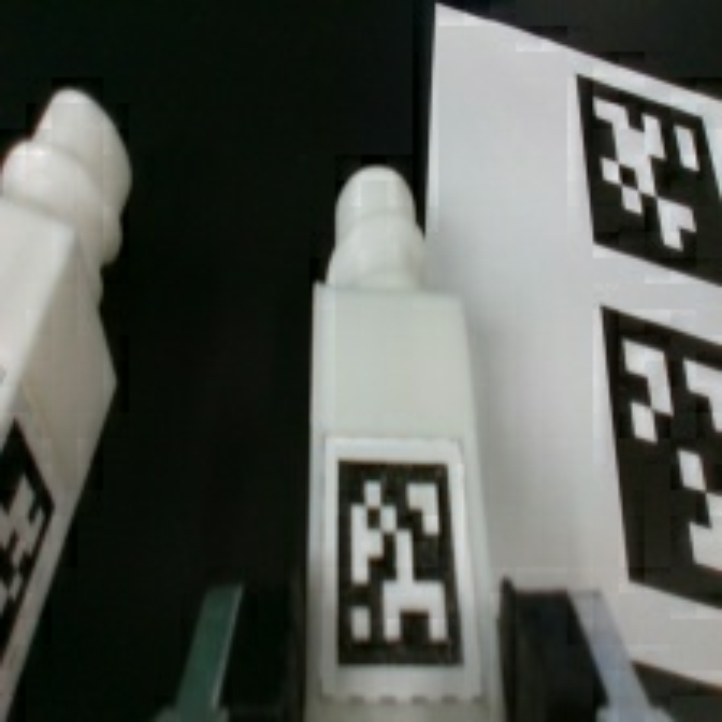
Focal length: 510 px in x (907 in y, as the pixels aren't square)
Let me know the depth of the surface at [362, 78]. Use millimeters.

172mm

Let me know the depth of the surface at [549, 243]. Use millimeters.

157mm

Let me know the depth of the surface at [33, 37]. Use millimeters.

159mm

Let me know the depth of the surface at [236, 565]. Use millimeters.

111mm

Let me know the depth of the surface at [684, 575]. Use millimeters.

124mm

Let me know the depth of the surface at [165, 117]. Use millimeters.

154mm

